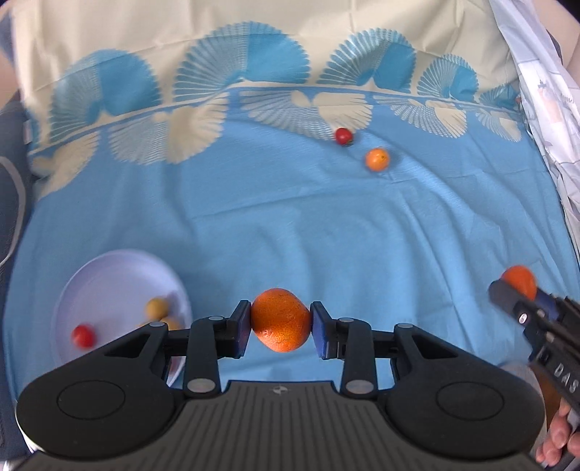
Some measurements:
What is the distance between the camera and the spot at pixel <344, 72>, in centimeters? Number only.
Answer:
45.1
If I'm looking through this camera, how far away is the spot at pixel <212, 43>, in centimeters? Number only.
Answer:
38.4
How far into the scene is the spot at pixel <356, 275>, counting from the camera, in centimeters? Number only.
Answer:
31.5
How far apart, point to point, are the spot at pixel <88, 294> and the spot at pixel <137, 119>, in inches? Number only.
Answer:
13.6
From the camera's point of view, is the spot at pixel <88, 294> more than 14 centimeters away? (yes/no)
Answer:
yes
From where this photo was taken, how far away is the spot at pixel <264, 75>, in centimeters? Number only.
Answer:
43.0
